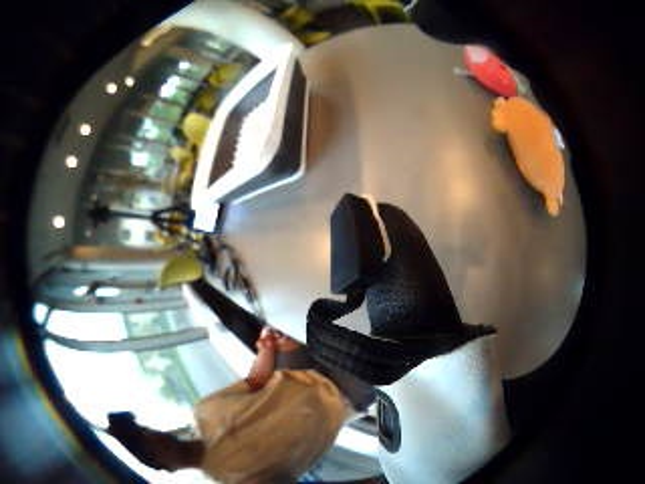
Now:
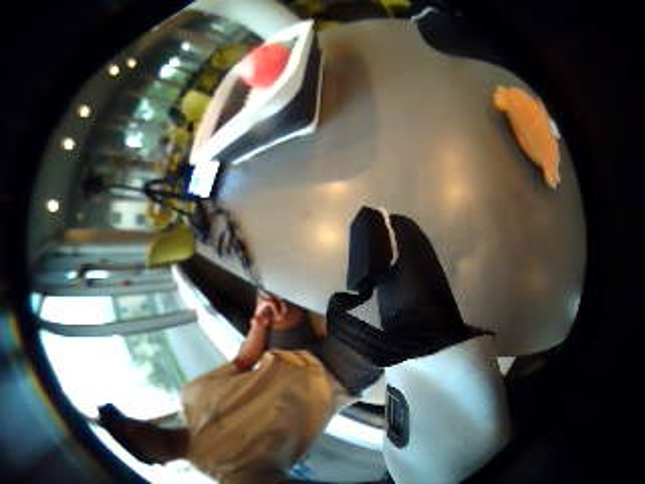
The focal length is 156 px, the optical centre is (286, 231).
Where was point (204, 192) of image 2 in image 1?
[208, 228]
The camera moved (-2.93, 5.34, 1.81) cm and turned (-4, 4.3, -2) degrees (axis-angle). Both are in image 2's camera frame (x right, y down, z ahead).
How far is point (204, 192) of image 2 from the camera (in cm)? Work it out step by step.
In image 1: (208, 228)
Lens distortion: too large to triangulate
Estimated depth ≈ 42.2 cm
